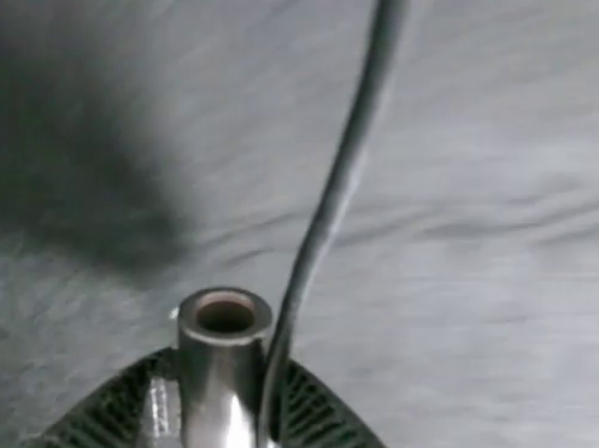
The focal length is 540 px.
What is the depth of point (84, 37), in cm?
11.0
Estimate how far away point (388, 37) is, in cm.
10.9
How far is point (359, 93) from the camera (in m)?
0.115
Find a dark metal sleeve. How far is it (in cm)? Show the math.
Pixel: (222, 383)
Endpoints: (177, 372), (261, 382)
Size in the image = sqrt((261 - 177)**2 + (382 - 372)**2) = 85 px
True size ~ 1.8 cm
Depth = focal length * true size / size in the image = 540 * 1.8 / 85 = 11.4 cm
